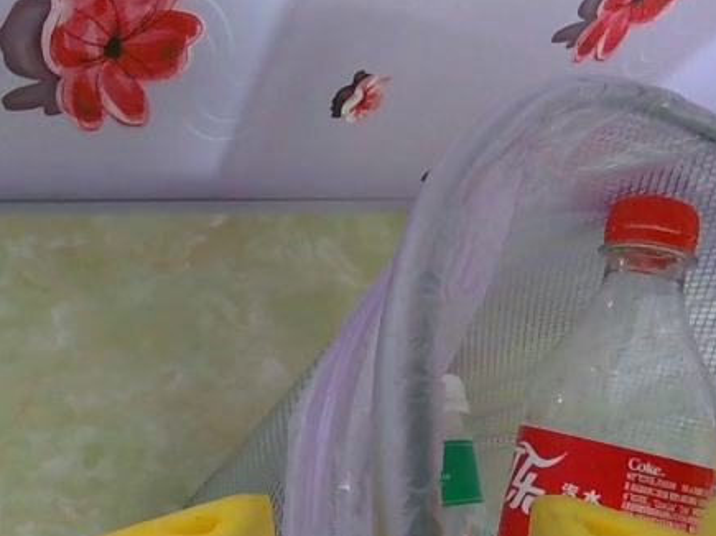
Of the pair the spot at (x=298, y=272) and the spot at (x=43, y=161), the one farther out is the spot at (x=298, y=272).
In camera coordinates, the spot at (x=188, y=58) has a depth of 13.6 inches.
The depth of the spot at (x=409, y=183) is 21.4 inches.
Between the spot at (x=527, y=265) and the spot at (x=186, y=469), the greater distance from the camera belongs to the spot at (x=186, y=469).
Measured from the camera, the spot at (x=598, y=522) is 3.0 inches away.
